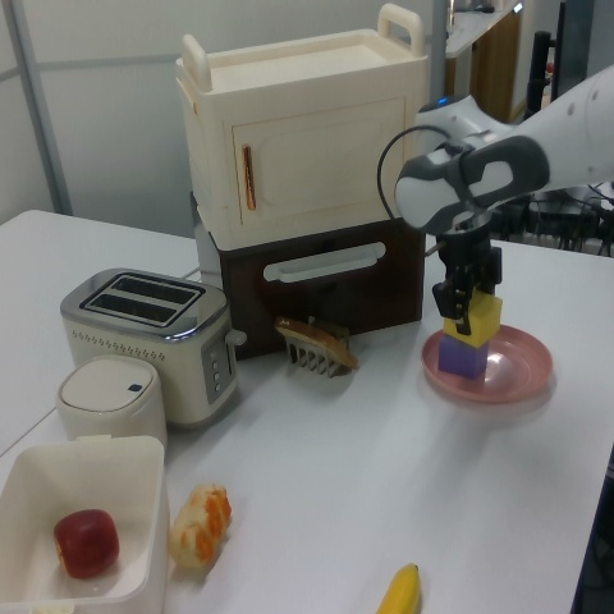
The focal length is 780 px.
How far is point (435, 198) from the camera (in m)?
0.929
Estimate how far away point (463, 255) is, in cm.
111.4
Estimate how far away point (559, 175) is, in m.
0.786
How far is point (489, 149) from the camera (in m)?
0.829
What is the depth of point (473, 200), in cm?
87.7
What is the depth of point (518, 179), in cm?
80.7
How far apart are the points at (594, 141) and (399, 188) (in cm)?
28.0
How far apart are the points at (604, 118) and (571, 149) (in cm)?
5.4
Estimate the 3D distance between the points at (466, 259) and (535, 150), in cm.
34.3
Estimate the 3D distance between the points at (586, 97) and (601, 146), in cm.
5.0
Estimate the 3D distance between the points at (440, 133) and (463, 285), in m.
0.240
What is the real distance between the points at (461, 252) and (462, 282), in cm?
5.2
